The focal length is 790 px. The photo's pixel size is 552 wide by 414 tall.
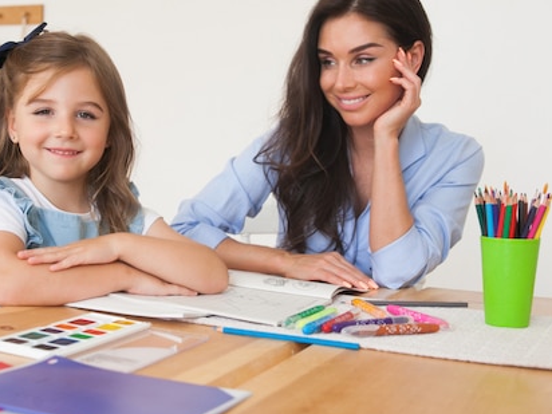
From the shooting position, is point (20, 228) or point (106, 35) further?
point (106, 35)

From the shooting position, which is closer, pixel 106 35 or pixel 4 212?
pixel 4 212

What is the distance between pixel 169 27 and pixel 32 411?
3.19 metres

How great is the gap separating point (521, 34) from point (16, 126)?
1.76 metres

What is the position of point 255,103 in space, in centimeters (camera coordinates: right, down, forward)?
(-9, -45, 343)

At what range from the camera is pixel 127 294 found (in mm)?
1095

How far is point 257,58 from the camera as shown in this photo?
3402mm

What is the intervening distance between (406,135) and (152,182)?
2.22m

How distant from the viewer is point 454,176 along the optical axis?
1.59 meters

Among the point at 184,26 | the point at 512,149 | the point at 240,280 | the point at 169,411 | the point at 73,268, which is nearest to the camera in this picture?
the point at 169,411

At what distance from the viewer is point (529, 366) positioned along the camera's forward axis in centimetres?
81

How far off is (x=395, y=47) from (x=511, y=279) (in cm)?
73

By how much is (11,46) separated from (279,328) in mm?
789

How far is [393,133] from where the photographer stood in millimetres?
1504

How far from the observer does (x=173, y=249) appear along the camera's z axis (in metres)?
1.18

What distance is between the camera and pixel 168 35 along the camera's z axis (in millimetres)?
3595

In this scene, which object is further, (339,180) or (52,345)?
(339,180)

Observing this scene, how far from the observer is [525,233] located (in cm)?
101

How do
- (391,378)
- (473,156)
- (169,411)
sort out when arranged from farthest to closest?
(473,156) → (391,378) → (169,411)

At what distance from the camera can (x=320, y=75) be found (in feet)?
5.50

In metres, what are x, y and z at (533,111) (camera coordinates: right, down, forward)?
(0.82, -0.30, 2.56)

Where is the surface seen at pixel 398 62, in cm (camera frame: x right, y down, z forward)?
(24, -28, 156)

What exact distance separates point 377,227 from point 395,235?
36mm
